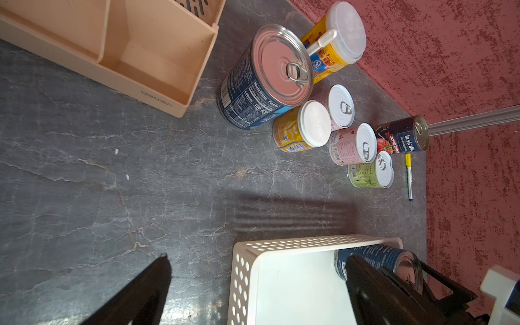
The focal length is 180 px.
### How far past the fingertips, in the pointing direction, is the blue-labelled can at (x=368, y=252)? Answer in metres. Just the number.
0.156

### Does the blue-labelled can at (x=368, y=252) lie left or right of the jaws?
right

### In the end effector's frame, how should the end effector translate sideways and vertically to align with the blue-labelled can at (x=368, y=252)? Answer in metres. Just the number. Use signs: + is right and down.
0.194, 0.190

